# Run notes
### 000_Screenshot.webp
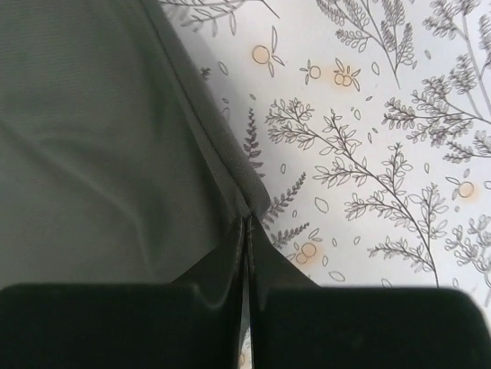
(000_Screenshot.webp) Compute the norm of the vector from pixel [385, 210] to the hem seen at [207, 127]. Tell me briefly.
From pixel [385, 210] to the hem seen at [207, 127] it is 108 mm.
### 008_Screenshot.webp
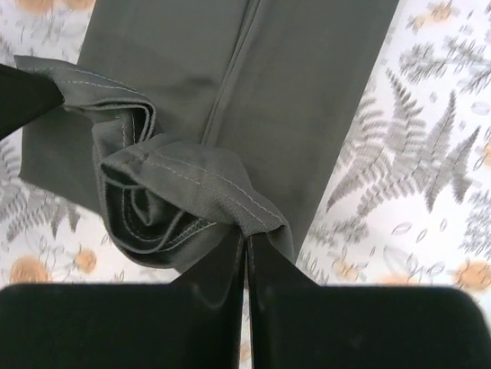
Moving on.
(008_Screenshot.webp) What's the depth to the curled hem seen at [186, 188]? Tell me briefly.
The estimated depth of the curled hem seen at [186, 188] from the camera is 138 mm.
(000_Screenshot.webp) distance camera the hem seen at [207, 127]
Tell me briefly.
The camera is separated from the hem seen at [207, 127] by 166 mm.
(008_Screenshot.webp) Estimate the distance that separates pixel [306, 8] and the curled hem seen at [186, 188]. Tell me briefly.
As the crow flies, pixel [306, 8] to the curled hem seen at [186, 188] is 171 mm.
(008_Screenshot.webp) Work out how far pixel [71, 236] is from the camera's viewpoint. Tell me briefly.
Pixel [71, 236] appears at a camera distance of 287 mm.
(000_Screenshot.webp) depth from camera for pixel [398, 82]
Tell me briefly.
Seen from the camera, pixel [398, 82] lies at a depth of 174 mm.
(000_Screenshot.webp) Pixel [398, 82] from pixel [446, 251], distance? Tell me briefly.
In the real scene, pixel [398, 82] and pixel [446, 251] are separated by 103 mm, point to point.
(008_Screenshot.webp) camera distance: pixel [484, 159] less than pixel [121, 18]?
yep
